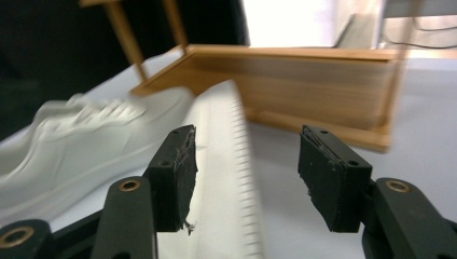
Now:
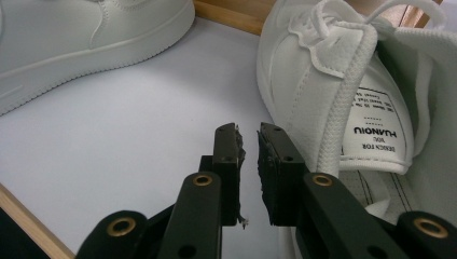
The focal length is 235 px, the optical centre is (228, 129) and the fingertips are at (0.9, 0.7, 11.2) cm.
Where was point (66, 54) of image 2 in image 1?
[105, 162]
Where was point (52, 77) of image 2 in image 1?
[95, 180]
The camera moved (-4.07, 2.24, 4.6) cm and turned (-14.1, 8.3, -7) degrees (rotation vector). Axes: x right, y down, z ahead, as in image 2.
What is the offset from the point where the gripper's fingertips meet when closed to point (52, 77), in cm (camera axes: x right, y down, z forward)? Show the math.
Match in image 1: (95, 180)
Lens distortion: small, but the shift is too small to rely on once the turn is undone
Depth ≈ 22.7 cm
Right of the camera ≈ -17.2 cm
Down from the camera ≈ -5.1 cm
From the fingertips = (right, down, depth) − fingertips = (-17.2, -5.1, 22.7) − (0.9, 0.7, 11.2) = (-18.1, -5.8, 11.5) cm
Between the fingers? no
